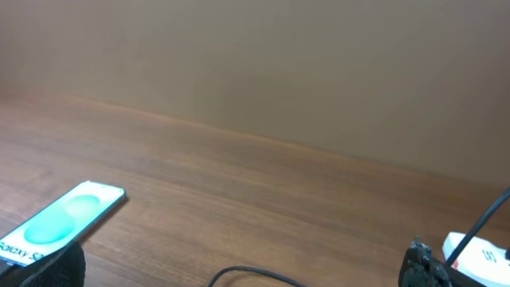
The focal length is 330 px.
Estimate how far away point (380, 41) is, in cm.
53.3
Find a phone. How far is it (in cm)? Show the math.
Pixel: (63, 220)
Edges: (5, 262), (113, 186)
Size in pixels = sqrt((113 - 5)^2 + (262 - 186)^2) = 132 px
True size: about 14.4 cm
Distance = focal length * true size / size in pixels = 330 * 14.4 / 132 = 36.0 cm
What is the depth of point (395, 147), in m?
0.591
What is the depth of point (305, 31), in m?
0.563
